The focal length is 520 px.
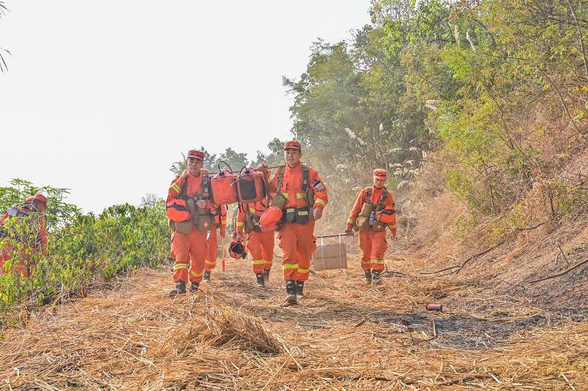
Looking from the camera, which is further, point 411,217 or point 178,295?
point 411,217

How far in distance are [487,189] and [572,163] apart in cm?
186

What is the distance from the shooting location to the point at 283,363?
3541 millimetres

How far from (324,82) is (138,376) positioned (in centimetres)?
2887

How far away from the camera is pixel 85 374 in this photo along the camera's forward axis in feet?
11.7

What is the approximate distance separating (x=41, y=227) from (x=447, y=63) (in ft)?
27.6

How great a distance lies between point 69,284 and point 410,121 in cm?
1658

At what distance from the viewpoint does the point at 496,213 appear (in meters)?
10.4

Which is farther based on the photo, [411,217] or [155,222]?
[411,217]

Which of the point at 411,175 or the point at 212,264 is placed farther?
the point at 411,175

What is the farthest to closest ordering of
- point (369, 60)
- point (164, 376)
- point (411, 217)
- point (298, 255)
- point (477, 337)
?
point (369, 60) → point (411, 217) → point (298, 255) → point (477, 337) → point (164, 376)

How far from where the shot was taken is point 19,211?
816 centimetres

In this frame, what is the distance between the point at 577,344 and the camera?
382cm

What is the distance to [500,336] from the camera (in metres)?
4.67

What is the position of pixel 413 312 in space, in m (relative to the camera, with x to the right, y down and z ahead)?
(1.42, 1.39, 6.12)

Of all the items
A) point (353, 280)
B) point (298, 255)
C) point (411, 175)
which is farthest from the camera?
point (411, 175)

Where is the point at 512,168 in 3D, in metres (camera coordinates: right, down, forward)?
(4.28, -0.53, 10.09)

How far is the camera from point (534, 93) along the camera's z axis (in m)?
10.1

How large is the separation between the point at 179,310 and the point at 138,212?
5.63 m

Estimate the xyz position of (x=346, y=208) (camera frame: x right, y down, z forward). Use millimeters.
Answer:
(2447, 623, 23969)

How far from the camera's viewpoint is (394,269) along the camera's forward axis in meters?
10.7

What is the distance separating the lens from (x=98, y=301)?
682cm

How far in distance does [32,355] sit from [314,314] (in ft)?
10.1
